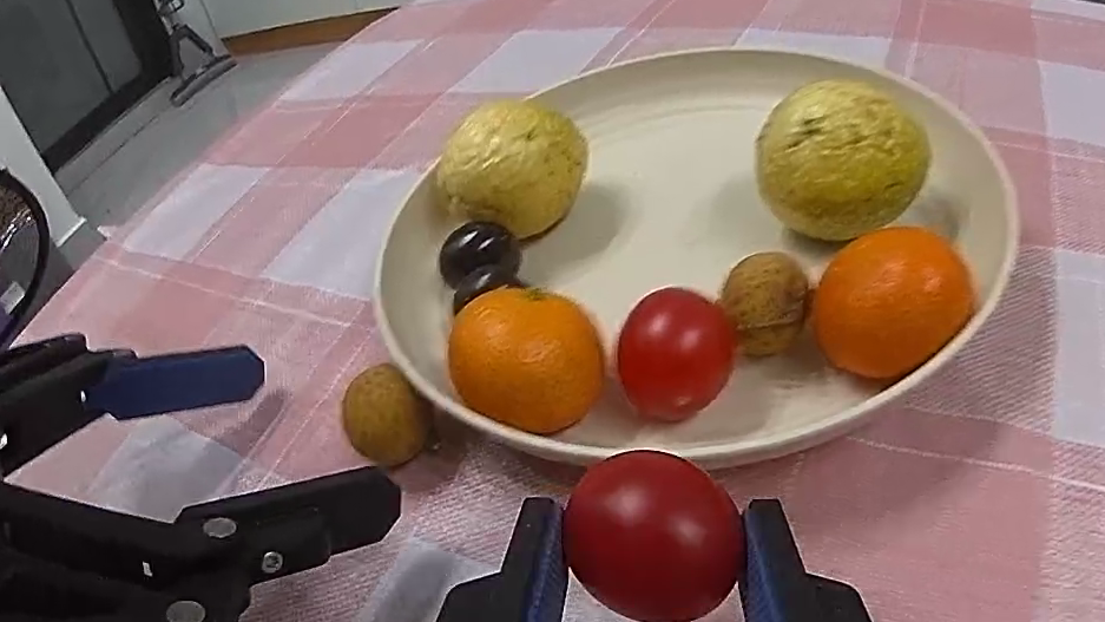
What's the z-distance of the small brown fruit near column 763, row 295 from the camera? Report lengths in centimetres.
approximately 17.9 centimetres
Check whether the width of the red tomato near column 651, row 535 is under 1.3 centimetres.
no
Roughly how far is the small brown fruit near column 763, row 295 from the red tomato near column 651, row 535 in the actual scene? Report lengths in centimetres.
approximately 8.6 centimetres
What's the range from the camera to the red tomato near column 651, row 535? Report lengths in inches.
approximately 4.3 inches
